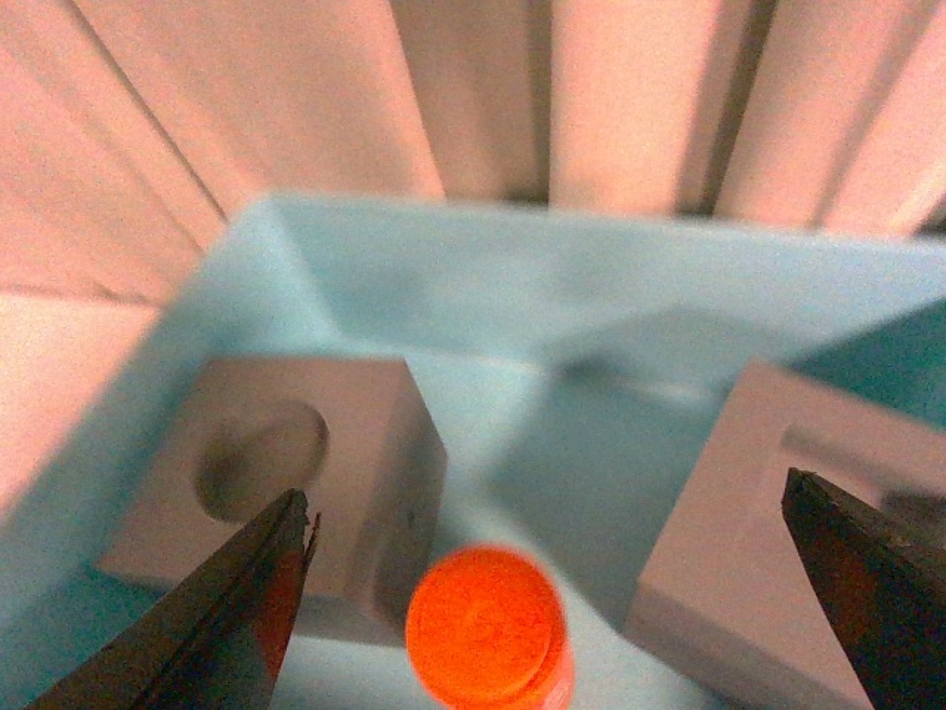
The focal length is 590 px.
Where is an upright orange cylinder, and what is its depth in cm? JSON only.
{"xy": [488, 629], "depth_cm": 15.9}
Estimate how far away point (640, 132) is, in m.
0.205
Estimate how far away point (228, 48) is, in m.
0.220
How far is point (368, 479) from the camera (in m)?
0.199
